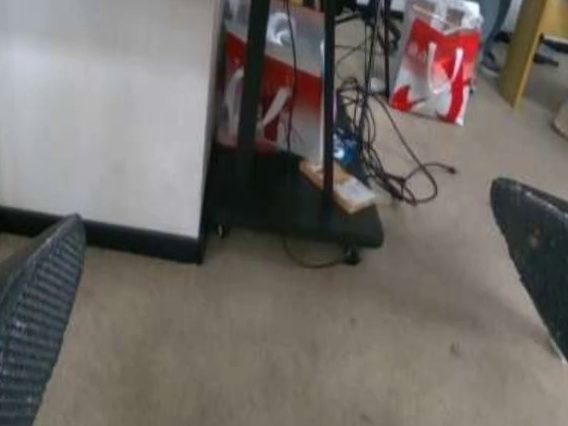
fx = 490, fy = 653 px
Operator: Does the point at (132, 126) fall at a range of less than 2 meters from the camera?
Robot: yes
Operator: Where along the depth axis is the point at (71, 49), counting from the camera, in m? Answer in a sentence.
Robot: The distance from the camera to the point at (71, 49) is 0.853 meters.
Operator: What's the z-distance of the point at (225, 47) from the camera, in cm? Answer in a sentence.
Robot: Seen from the camera, the point at (225, 47) lies at a depth of 111.4 centimeters.
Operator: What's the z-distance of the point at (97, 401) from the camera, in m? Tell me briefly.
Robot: The point at (97, 401) sits 0.775 meters from the camera.
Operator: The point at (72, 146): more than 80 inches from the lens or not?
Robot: no
